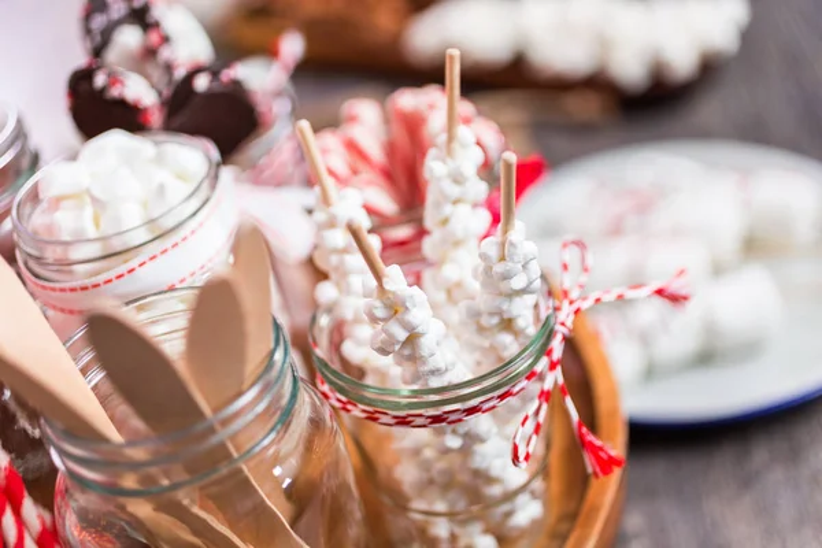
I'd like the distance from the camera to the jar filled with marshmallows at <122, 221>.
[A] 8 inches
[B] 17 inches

[B] 17 inches

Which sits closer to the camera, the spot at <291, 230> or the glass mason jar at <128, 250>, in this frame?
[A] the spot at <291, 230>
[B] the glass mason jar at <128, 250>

[B] the glass mason jar at <128, 250>

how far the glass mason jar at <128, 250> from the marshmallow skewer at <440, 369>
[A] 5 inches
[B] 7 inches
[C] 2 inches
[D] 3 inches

[A] 5 inches

